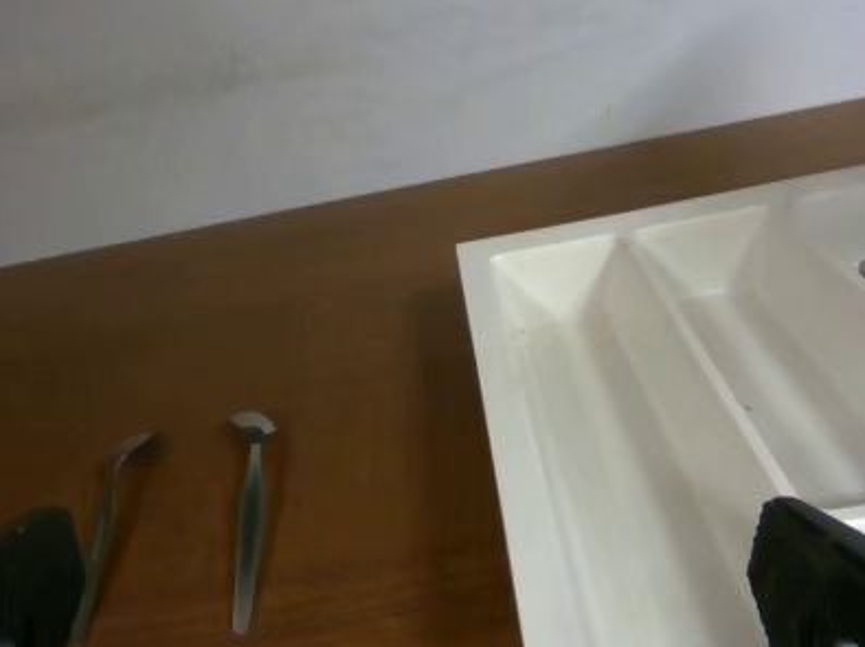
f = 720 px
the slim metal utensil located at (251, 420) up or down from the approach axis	Down.
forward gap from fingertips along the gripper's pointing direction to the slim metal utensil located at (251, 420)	25.1 centimeters.
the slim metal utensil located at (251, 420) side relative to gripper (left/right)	Left.
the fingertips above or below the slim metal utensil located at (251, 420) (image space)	Below.
